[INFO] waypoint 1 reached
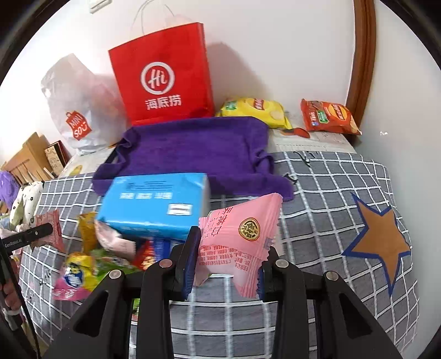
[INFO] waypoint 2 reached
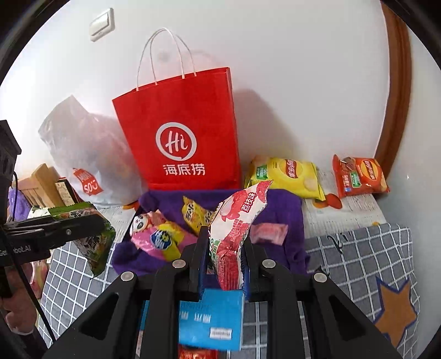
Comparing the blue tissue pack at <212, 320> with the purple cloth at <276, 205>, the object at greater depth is the purple cloth.
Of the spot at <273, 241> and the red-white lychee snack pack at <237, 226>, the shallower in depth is the red-white lychee snack pack at <237, 226>.
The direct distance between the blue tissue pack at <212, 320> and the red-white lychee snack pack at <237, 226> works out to 16 centimetres.
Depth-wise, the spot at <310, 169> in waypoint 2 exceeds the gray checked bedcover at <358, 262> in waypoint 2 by 16 centimetres.
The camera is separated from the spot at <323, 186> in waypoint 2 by 39 centimetres.
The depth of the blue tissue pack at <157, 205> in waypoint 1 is 19 centimetres.
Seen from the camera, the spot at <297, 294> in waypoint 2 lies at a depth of 6 centimetres.
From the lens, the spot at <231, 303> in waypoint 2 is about 17 centimetres away.
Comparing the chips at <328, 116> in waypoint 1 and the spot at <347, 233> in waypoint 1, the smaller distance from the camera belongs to the spot at <347, 233> in waypoint 1.
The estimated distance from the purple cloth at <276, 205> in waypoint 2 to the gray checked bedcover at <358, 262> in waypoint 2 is 22 centimetres.
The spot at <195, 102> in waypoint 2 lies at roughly 24 centimetres from the camera.
